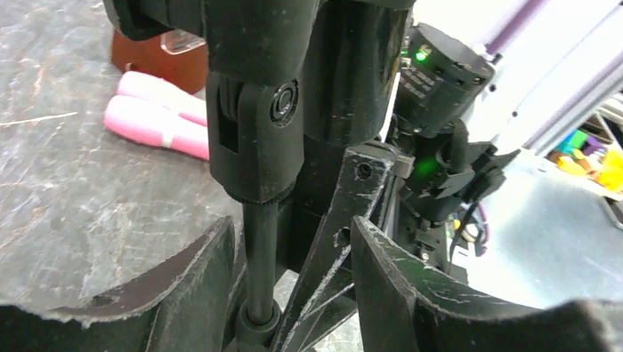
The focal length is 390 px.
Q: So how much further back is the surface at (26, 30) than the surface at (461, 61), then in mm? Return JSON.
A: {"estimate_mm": 232}
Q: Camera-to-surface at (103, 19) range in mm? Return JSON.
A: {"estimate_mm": 530}
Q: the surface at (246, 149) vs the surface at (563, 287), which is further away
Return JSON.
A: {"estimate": "surface at (563, 287)"}
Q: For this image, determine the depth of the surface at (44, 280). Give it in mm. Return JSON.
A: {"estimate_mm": 289}
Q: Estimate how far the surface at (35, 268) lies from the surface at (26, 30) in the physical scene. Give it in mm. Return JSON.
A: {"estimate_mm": 331}
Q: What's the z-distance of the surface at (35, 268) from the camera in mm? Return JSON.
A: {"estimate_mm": 292}
